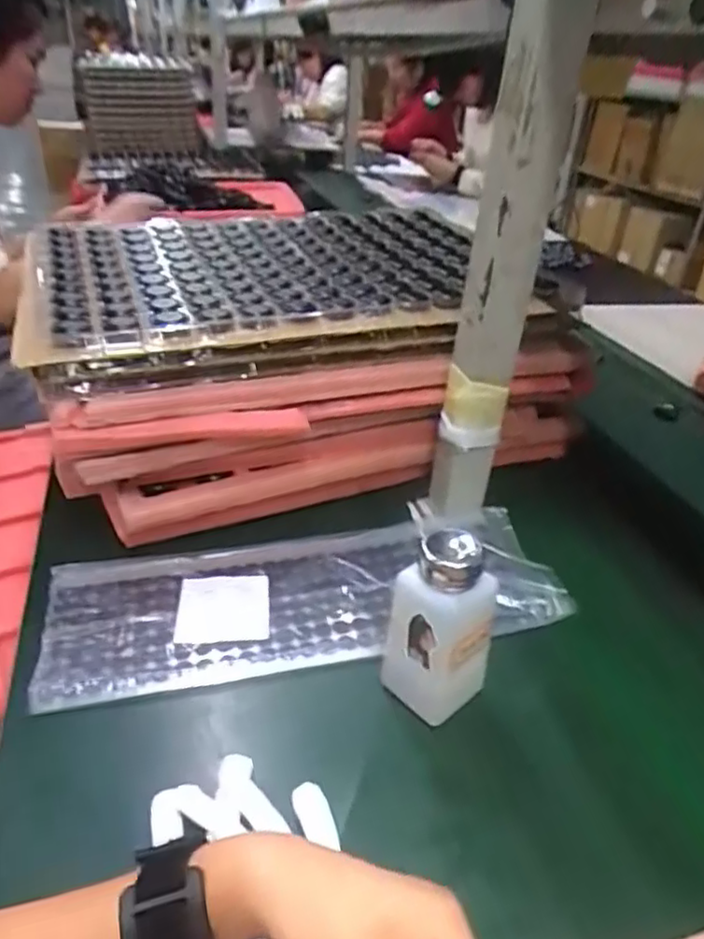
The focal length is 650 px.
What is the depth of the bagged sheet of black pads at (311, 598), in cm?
52.7
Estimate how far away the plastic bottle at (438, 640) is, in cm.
42.2
